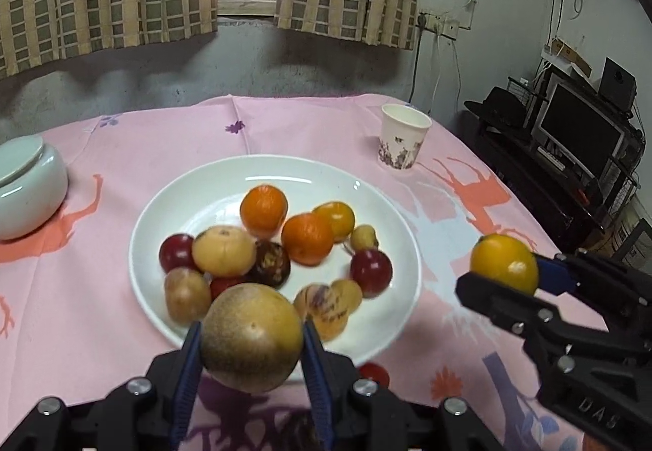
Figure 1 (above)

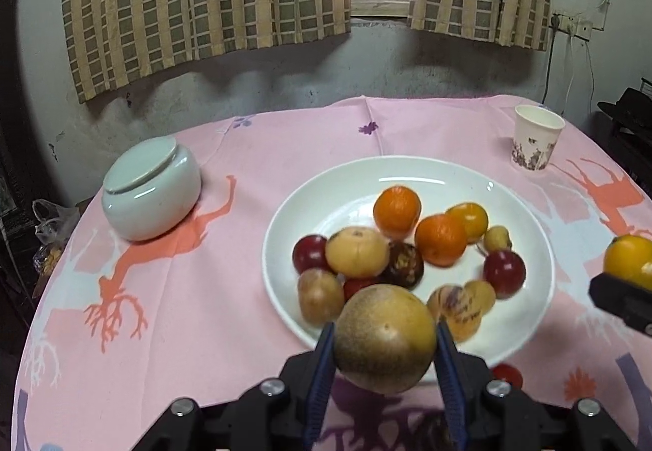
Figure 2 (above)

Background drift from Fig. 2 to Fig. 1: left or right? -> left
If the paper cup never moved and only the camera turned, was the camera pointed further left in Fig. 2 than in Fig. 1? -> yes
